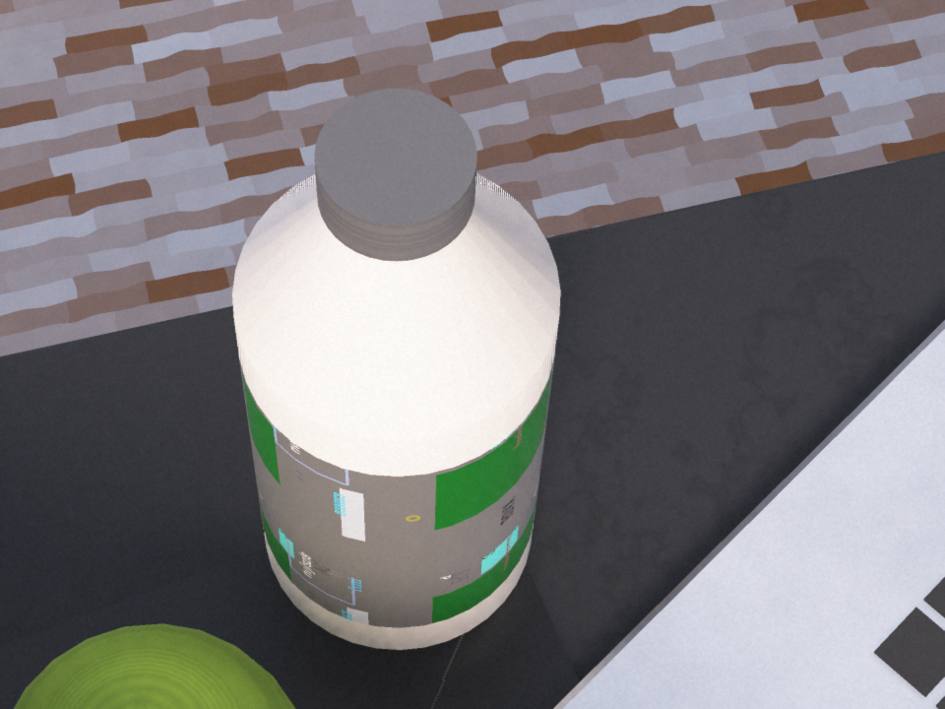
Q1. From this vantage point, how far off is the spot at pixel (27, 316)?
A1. 1314 mm

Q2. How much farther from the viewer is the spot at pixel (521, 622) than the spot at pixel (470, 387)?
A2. 110 mm

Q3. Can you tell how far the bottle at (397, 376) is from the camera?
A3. 435 mm

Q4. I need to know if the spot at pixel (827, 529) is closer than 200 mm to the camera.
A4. no

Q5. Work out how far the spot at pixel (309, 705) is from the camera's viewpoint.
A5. 538 mm

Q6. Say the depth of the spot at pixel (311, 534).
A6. 497 mm

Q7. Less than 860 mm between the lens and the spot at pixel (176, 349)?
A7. yes

